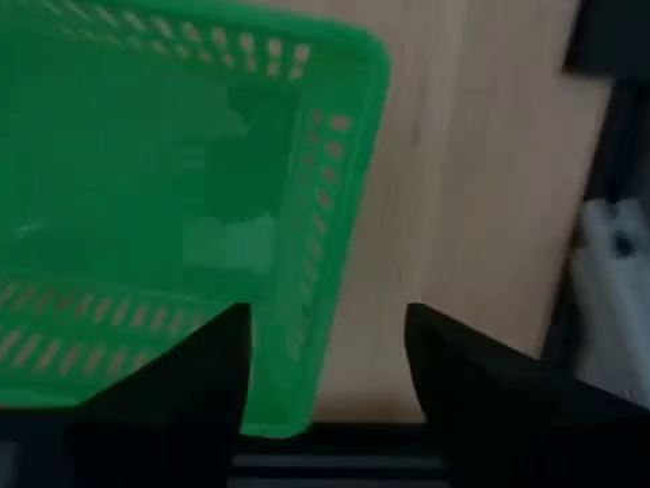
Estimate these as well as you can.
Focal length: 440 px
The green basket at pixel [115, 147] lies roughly 11 centimeters from the fingertips.
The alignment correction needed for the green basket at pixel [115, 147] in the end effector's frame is 8 centimeters to the left and 4 centimeters up.
